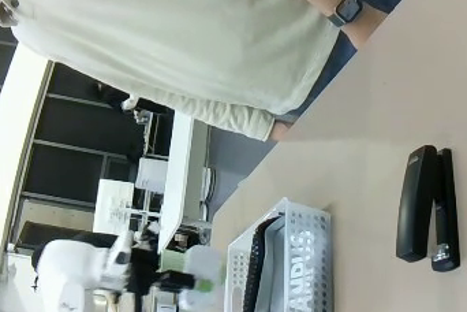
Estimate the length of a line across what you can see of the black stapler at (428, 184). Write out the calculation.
Real span ≈ 10.9 cm
Opposite edges: (428, 145), (428, 253)
Span in pixels = 253 - 145 = 108 px
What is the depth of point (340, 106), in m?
0.737
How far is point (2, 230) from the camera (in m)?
5.603
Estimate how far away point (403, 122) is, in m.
0.568
